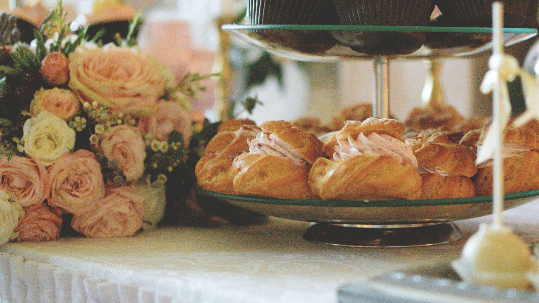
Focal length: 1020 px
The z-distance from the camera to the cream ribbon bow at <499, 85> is 21.4 inches.
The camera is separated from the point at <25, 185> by 30.7 inches.
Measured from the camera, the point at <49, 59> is 32.1 inches away.
